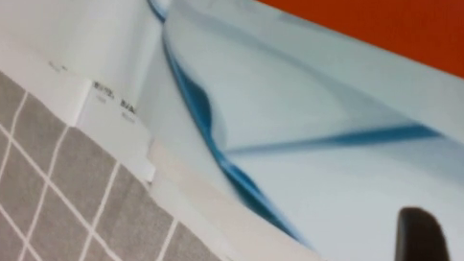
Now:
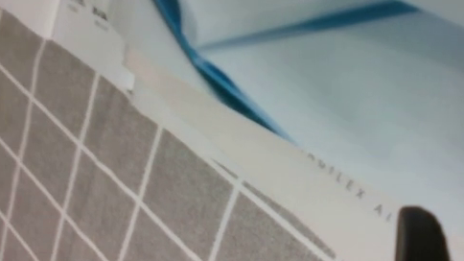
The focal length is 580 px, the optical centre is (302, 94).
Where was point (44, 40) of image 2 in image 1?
[67, 127]
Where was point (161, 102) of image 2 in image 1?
[180, 196]
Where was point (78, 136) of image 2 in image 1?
[90, 222]
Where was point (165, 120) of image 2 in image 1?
[182, 214]
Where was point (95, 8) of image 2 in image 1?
[123, 101]
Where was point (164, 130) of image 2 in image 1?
[179, 224]
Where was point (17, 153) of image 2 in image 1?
[26, 233]
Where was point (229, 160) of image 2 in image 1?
[243, 259]
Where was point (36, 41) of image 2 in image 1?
[59, 127]
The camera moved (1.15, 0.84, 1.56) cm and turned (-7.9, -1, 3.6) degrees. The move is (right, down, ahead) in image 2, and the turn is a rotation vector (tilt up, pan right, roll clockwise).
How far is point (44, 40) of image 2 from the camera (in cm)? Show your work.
In image 1: (67, 127)
Lens distortion: small
With the camera's turn undone = (67, 127) rotated by (7.9, 1, -3.6) degrees = (79, 61)
Parallax in x = 79 - 44 = 35 px
Pixels from centre = 79 - 302 = -223 px
Depth = (focal length * move right - pixels from centre * move ahead) / parallax = (580 * 1.15 - (-223) * 1.56) / 35 = (667 - (-347.88)) / 35 = 1014.88 / 35 = 29.0 cm
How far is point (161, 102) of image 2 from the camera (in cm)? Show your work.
In image 1: (180, 196)
Lens distortion: small
With the camera's turn undone = (180, 196) rotated by (7.9, 1, -3.6) degrees = (196, 122)
Parallax in x = 196 - 161 = 35 px
Pixels from centre = 196 - 302 = -106 px
Depth = (focal length * move right - pixels from centre * move ahead) / parallax = (580 * 1.15 - (-106) * 1.56) / 35 = (667 - (-165.36)) / 35 = 832.36 / 35 = 23.8 cm
